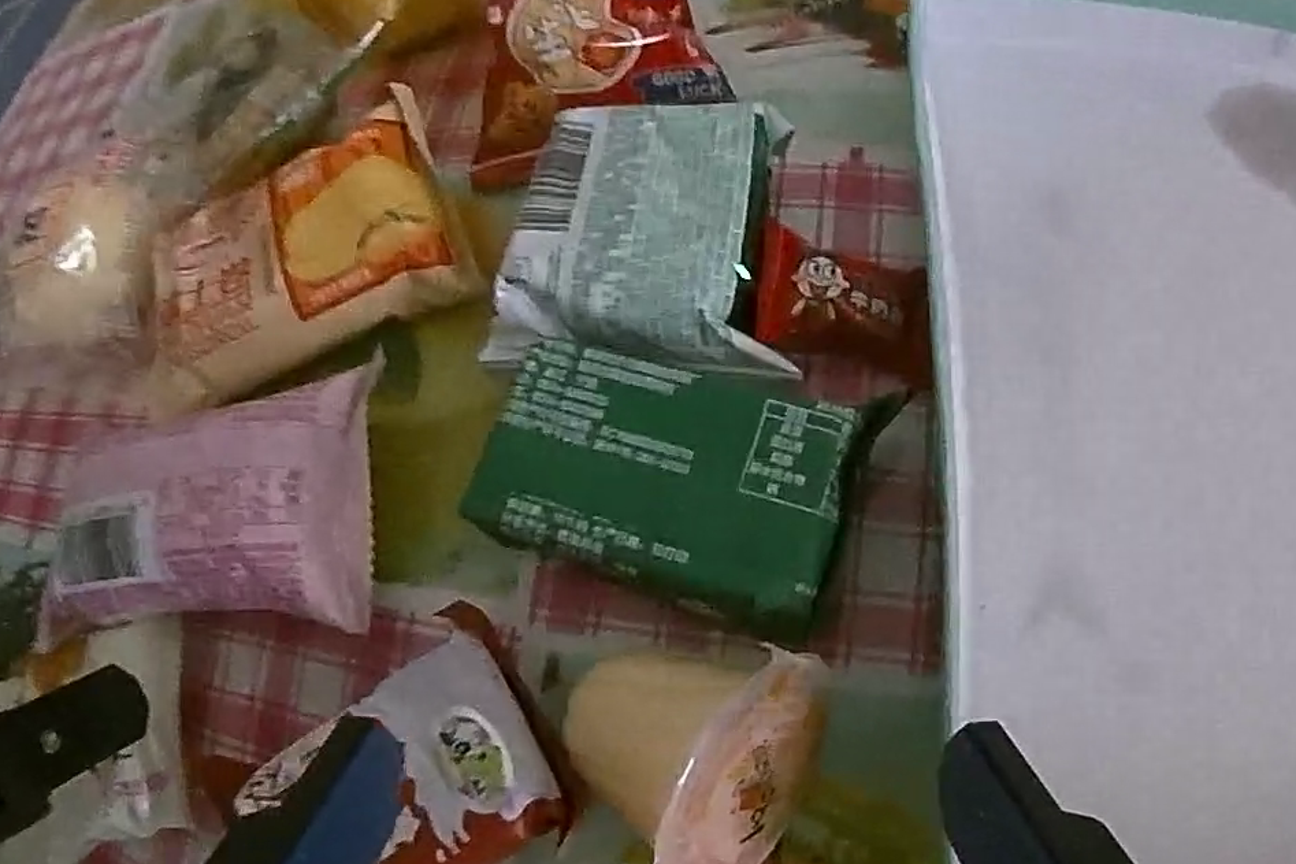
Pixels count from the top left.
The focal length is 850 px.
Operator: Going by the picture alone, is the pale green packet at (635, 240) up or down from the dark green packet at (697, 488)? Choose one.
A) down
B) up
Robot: B)
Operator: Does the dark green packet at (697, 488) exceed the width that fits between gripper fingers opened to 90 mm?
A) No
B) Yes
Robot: A)
